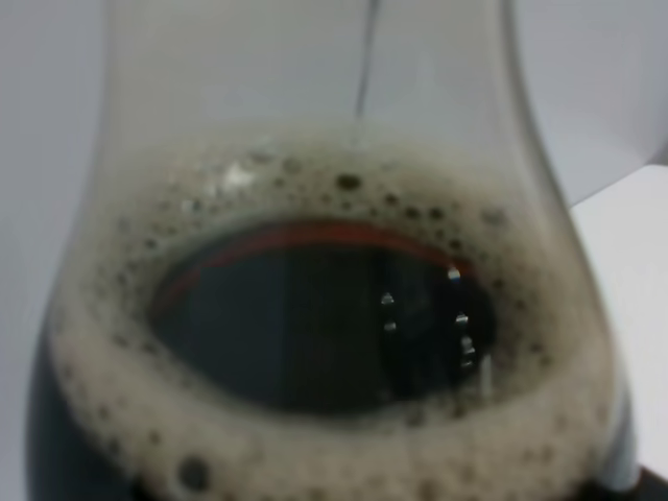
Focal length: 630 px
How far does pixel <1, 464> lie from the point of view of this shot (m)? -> 0.233 m
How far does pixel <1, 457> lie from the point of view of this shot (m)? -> 0.234 m
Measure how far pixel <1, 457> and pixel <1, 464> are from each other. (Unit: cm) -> 0.3 cm
